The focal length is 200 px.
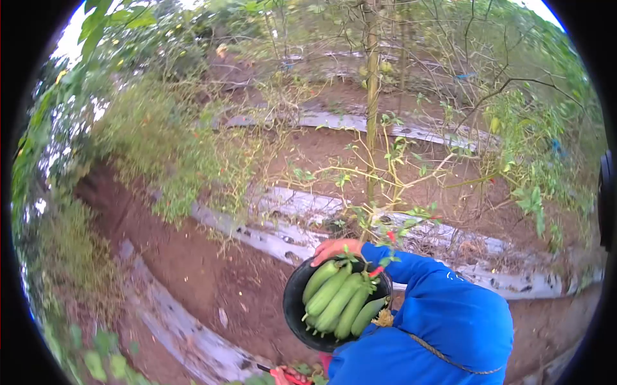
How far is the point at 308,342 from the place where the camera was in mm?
453

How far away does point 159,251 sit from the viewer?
5.671ft

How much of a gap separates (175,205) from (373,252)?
113.0 cm

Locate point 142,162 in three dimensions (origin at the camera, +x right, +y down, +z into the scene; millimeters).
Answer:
(-1418, -326, 1153)

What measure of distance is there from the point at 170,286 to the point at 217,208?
0.999 m

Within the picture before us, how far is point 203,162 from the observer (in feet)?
3.385

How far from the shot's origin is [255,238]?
1503 millimetres

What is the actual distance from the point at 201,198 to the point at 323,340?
5.813ft

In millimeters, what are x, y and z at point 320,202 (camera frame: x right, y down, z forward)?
(57, 11, 1565)

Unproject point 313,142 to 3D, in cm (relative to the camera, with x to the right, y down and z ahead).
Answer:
(0.7, -66.7, 219.1)

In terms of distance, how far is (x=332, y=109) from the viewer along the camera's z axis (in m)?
2.232

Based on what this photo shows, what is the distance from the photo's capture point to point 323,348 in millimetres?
438

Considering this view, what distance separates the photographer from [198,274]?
152.9 centimetres

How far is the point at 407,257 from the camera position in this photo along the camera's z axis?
0.391 m

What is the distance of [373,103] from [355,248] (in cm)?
42.4

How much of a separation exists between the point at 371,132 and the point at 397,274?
0.437 metres

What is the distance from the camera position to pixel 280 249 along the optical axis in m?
1.437
